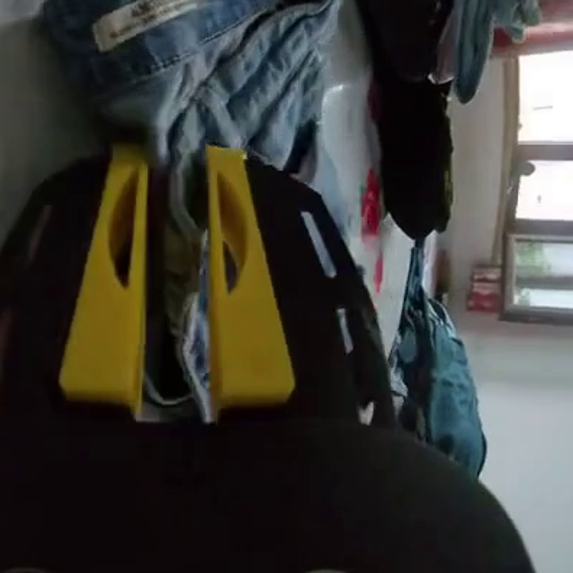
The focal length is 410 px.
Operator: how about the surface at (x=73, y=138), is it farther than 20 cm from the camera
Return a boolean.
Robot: false
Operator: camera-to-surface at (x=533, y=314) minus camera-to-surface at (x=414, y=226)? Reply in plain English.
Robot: Close to 164 cm.
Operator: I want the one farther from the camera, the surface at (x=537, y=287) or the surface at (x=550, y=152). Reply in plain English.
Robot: Looks like the surface at (x=537, y=287).
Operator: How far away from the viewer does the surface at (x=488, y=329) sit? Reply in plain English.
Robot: I'd estimate 260 cm.
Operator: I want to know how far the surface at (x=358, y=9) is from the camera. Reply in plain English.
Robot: 52 cm from the camera.
